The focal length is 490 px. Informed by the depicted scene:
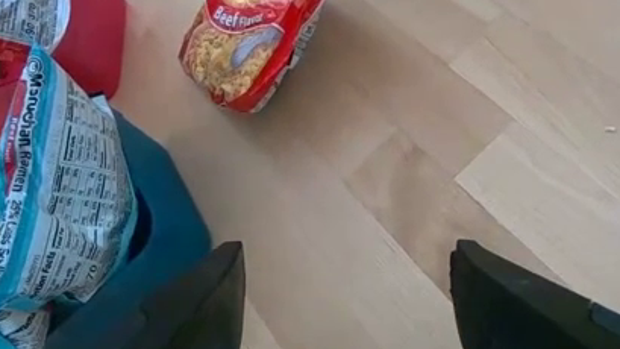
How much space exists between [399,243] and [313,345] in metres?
0.078

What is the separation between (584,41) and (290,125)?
0.181m

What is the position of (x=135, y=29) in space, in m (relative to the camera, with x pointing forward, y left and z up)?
(0.434, 0.154, 0.127)

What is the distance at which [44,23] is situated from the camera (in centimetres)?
34.2

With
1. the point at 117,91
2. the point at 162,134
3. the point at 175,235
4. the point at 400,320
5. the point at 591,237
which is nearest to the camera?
the point at 591,237

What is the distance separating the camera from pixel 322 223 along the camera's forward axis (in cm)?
30.4

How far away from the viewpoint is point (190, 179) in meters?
0.359

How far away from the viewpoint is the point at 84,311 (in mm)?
272

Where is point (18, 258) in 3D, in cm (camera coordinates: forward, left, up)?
(22.1, 13.2, -3.8)

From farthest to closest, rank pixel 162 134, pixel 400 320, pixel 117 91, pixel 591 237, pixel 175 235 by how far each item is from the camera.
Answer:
pixel 117 91
pixel 162 134
pixel 175 235
pixel 400 320
pixel 591 237

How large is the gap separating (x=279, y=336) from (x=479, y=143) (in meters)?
0.163

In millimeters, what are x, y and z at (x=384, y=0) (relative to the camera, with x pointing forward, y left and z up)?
(330, -50, 116)

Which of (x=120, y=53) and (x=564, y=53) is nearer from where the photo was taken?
(x=564, y=53)

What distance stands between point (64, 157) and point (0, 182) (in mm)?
31

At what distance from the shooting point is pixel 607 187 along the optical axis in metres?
0.242

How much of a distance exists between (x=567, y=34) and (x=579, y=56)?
1.6 centimetres

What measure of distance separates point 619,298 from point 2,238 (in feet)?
0.934

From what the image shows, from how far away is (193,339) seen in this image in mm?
67

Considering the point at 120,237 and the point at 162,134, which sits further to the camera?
the point at 162,134

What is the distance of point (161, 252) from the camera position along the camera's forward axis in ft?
0.942

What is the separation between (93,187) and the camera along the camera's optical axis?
261 millimetres

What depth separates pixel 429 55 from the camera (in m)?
0.304

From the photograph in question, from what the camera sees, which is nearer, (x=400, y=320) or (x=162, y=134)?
(x=400, y=320)
